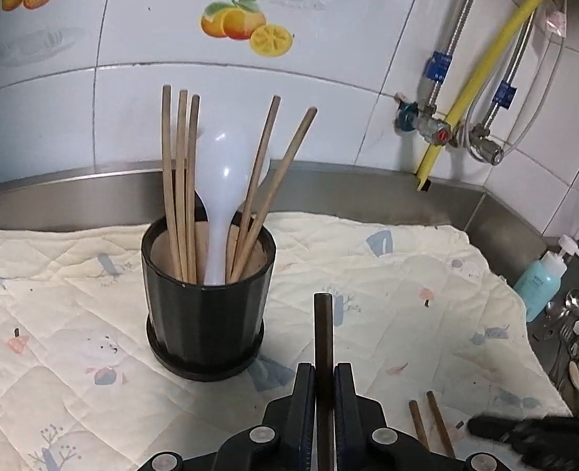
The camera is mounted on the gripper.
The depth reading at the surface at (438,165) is 49.1 centimeters.
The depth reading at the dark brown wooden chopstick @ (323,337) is 11.7 centimeters.
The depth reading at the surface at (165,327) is 22.7 centimeters.
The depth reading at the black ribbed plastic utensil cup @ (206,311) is 21.0 centimeters.
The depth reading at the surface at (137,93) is 28.1 centimeters.
